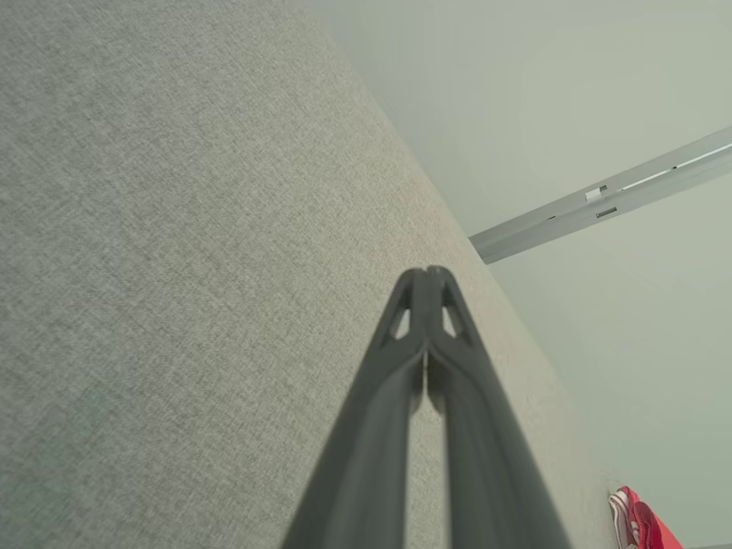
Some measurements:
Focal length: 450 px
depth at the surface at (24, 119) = 15.5 centimeters
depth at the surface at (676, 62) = 55.0 centimeters
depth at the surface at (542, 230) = 78.0 centimeters
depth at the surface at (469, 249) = 45.1 centimeters
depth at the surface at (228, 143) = 22.1 centimeters
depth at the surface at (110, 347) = 15.3 centimeters
